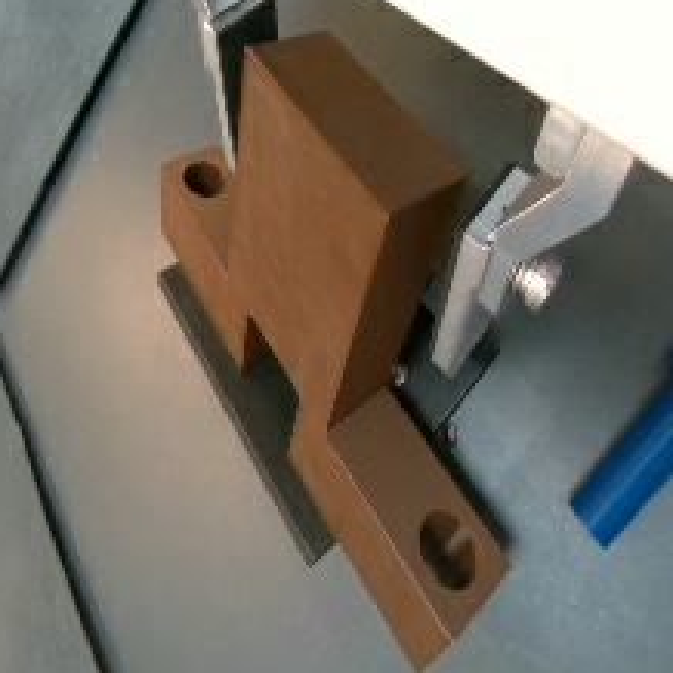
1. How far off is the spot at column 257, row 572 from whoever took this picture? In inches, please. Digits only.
8.8
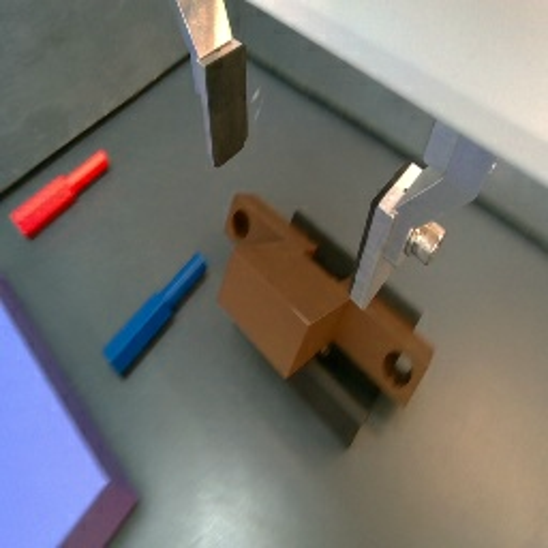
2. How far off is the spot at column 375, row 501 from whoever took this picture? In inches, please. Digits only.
8.9
